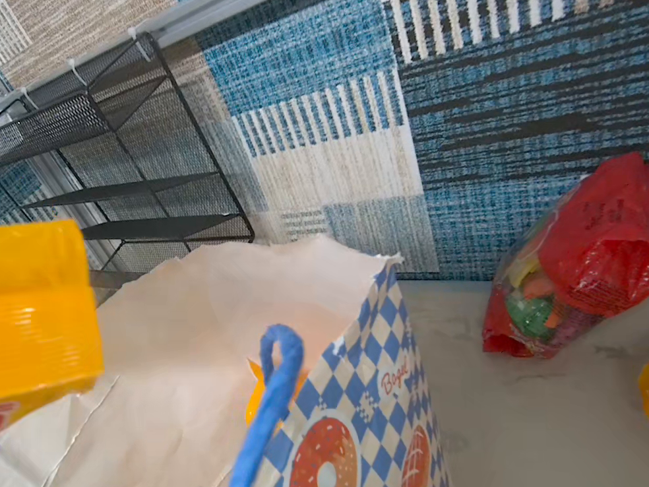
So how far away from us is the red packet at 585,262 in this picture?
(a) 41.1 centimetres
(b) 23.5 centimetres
a

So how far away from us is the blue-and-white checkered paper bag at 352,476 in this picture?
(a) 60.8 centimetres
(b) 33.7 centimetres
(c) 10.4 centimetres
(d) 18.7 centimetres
d

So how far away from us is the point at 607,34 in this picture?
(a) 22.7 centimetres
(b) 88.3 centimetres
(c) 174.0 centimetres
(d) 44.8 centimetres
d

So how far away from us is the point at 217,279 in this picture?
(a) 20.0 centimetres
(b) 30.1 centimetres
b

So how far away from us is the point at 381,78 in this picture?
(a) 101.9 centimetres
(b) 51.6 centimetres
b

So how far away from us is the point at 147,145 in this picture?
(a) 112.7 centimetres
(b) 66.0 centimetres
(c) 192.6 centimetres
b

